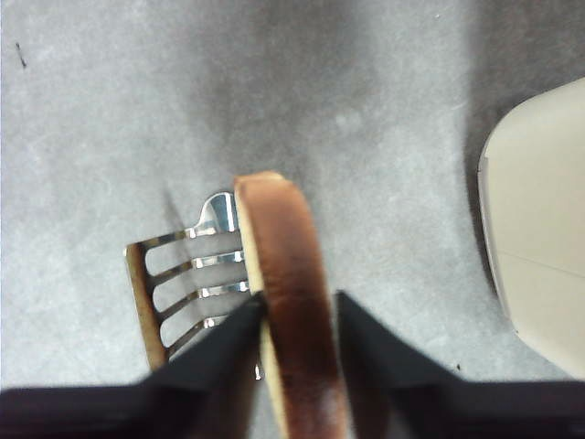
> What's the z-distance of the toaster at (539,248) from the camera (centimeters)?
19.1
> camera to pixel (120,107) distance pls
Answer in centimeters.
25.7
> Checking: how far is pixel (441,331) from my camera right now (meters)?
0.261
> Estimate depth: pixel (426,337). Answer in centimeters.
26.1
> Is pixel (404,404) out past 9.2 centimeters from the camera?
No
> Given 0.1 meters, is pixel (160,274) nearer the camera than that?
No
